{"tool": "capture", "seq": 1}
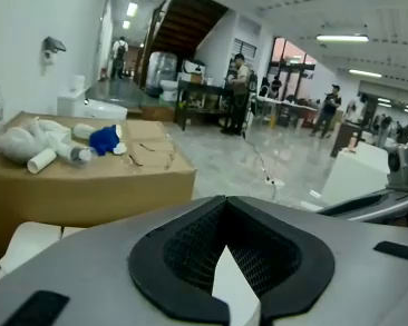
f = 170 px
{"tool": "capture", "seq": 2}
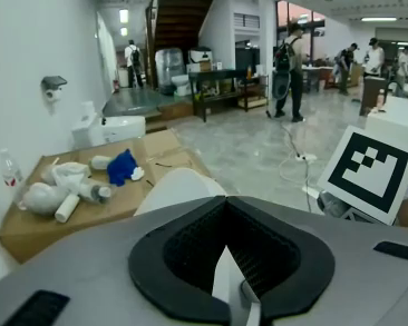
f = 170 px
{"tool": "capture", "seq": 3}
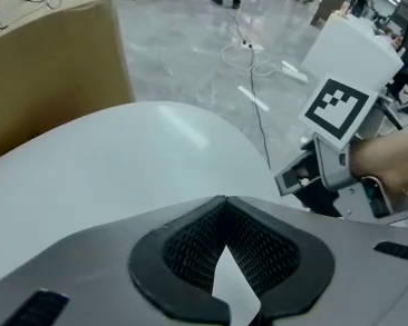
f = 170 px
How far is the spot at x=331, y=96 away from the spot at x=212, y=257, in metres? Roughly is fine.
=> 0.2 metres
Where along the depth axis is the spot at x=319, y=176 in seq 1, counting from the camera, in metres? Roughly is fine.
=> 2.1 metres
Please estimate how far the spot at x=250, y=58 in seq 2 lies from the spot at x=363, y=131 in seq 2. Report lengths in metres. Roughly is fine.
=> 4.0 metres
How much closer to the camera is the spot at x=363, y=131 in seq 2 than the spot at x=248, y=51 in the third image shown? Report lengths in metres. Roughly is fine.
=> 1.1 metres
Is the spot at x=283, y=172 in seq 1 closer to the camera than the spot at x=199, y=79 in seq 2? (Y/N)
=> Y
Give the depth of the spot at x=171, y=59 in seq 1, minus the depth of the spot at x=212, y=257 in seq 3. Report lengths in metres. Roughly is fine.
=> 3.3 metres
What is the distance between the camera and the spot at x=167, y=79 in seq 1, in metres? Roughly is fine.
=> 3.6 metres
